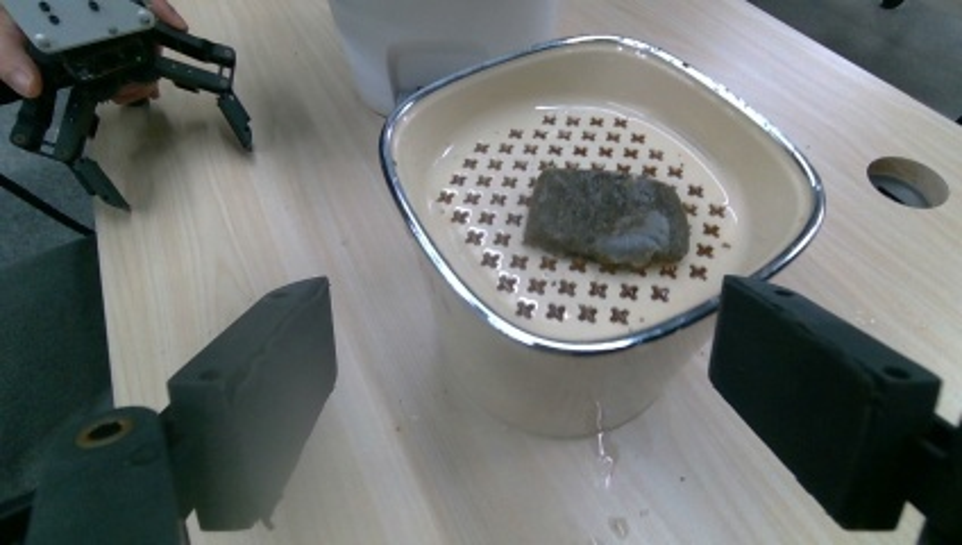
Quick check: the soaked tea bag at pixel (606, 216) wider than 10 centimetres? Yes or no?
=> No.
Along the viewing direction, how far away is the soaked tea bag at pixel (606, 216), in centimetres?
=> Somewhere near 19.0 centimetres.
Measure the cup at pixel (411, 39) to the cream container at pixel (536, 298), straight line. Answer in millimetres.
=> roughly 233 millimetres
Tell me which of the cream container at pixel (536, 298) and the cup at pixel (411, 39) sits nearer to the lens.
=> the cream container
